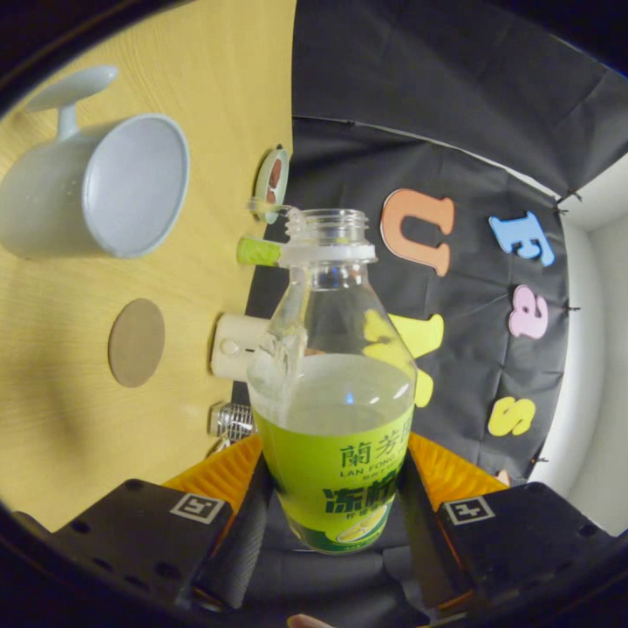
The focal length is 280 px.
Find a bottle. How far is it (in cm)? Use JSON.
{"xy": [334, 372], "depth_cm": 8.5}
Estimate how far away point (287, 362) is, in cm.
8.7
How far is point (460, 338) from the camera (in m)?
0.91
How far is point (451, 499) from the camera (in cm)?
7.3
